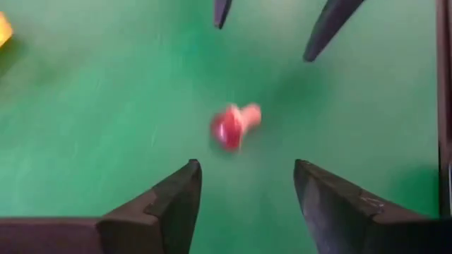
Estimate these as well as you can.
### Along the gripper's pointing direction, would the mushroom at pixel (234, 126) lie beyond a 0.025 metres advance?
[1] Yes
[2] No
1

